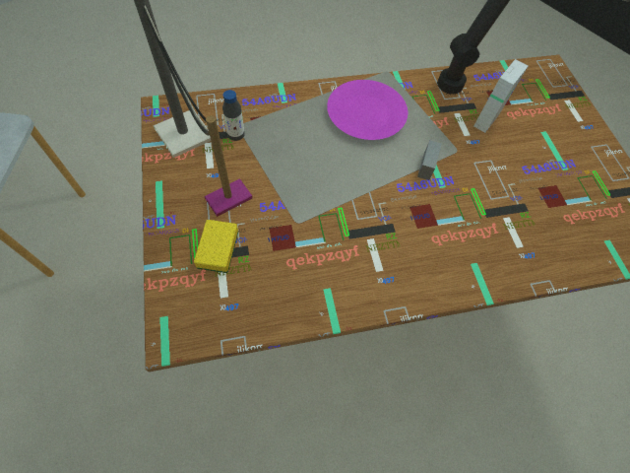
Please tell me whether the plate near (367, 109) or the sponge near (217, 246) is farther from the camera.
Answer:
The plate
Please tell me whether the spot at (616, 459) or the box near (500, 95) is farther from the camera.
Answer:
The spot at (616, 459)
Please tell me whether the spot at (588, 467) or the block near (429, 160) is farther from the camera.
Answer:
The spot at (588, 467)
